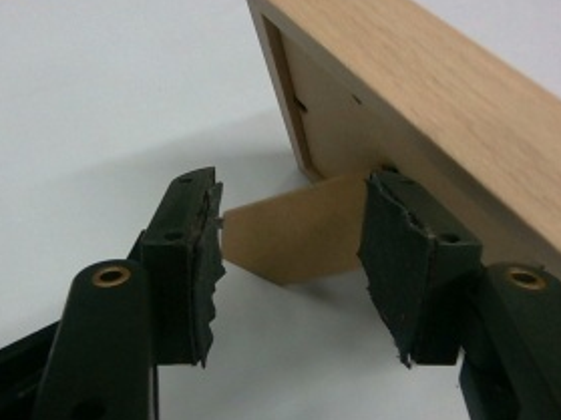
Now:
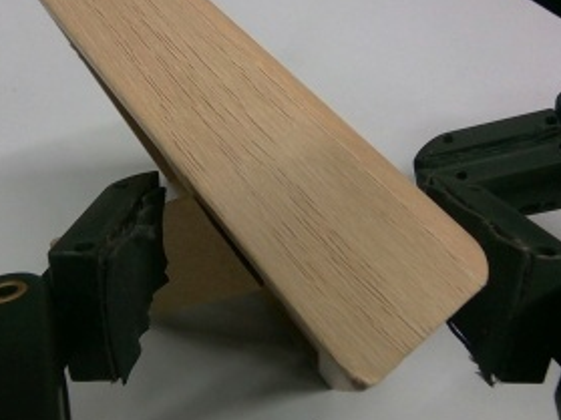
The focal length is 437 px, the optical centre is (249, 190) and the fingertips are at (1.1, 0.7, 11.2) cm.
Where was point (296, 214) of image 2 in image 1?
[528, 162]
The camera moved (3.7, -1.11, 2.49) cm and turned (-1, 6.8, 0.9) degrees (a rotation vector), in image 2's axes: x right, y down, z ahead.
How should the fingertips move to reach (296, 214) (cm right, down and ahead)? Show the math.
Match in image 1: (528, 162)
Lens distortion: small
Corrected for the turn = (528, 162) rotated by (1, -6.8, -0.9) degrees = (460, 153)
Shift in x = 460 − 296 = 164 px
Pixels from centre = 460 − 249 = 211 px
Depth = (focal length × move right − pixels from centre × move ahead) ÷ shift = (437 × 3.7 − 211 × 2.49) ÷ 164 = (1616.9 − 525.39) ÷ 164 = 1091.51 ÷ 164 = 6.7 cm
Right of the camera = (x − centre x) × depth ÷ focal length = (296 − 249) × 6.7 ÷ 437 = 0.7 cm
Down from the camera = (y − centre y) × depth ÷ focal length = (214 − 190) × 6.7 ÷ 437 = 0.4 cm
Offset = (right, down, depth) − fingertips = (0.7, 0.4, 6.7) − (1.1, 0.7, 11.2) = (-0.4, -0.3, -4.5) cm
Between the fingers? maybe
